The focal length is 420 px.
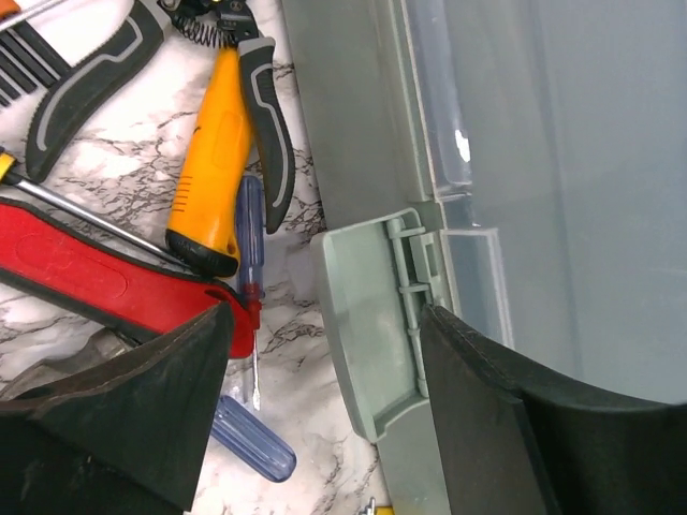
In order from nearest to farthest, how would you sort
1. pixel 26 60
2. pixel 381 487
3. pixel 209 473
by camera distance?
1. pixel 26 60
2. pixel 209 473
3. pixel 381 487

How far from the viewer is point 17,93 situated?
0.591ft

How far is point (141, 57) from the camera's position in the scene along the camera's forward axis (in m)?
0.198

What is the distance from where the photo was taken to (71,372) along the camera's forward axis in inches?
7.09

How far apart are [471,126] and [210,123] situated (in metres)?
0.129

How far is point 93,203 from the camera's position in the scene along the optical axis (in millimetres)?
199

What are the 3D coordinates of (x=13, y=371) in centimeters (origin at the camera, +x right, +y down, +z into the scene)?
(-14.6, 4.8, 18.2)

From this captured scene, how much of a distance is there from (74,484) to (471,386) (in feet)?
0.236

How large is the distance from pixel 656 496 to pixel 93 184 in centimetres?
22.7

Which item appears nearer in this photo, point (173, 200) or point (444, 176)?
point (444, 176)

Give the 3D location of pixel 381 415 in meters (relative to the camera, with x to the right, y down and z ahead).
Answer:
(0.016, 0.069, 0.188)

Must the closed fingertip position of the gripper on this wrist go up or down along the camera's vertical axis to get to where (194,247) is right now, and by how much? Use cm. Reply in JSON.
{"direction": "up", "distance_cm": 2.6}

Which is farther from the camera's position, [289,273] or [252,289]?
[289,273]

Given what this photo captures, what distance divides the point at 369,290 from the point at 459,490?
0.095 m

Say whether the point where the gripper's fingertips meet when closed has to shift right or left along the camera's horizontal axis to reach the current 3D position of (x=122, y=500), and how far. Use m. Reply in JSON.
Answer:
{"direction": "left", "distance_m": 0.034}

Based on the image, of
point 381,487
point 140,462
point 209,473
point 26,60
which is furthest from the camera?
point 381,487

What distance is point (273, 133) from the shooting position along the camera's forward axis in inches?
8.33

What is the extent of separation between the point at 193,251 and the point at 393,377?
113mm

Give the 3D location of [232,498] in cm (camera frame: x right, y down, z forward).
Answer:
(-6.6, 13.7, 24.2)

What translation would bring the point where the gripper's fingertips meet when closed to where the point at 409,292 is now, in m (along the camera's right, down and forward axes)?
(0.034, -0.006, 0.038)

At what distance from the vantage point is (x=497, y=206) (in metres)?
0.189

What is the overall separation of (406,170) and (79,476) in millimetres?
165

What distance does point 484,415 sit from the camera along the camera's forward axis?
0.263ft

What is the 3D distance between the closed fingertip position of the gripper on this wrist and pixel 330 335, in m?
0.028

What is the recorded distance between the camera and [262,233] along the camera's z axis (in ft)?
0.786

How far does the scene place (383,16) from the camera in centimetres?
18.6

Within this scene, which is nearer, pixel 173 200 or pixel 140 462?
pixel 140 462
